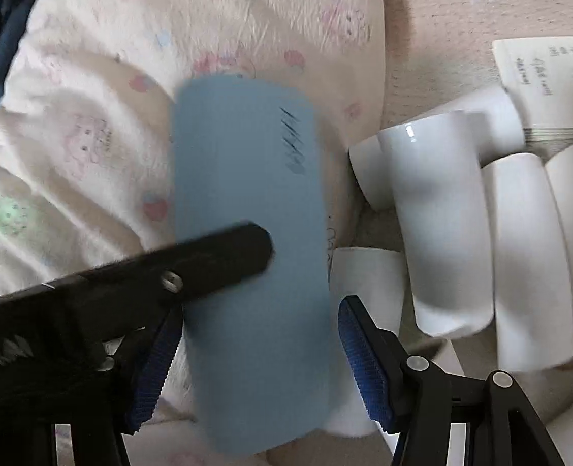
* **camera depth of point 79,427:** 48 mm.
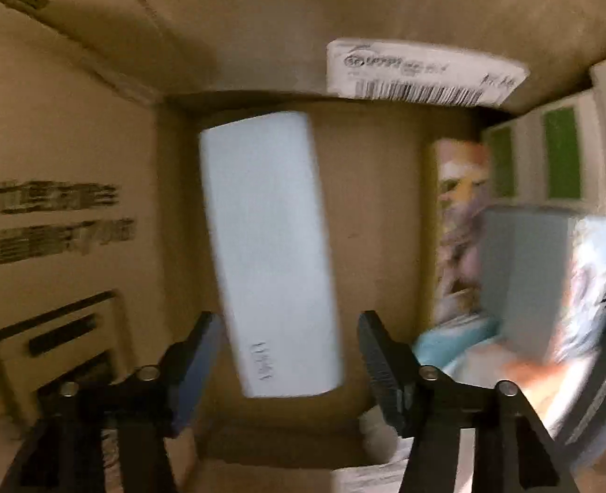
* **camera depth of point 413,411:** 66 mm.
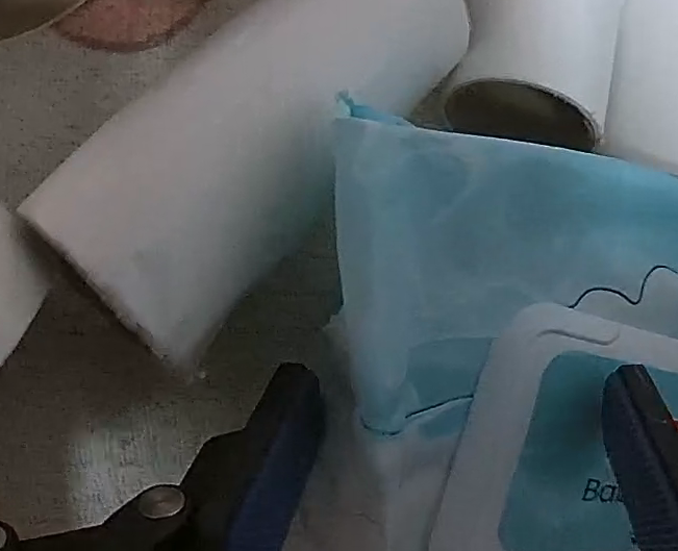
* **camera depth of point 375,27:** 132 mm.
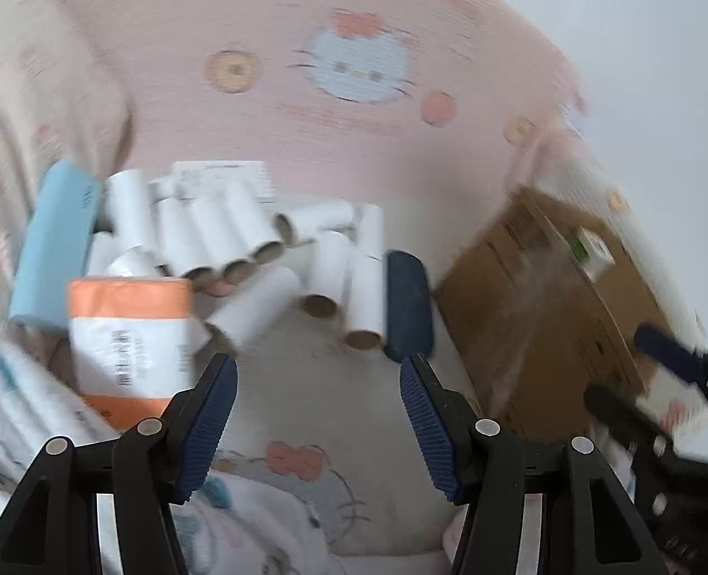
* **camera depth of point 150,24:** 297 mm.
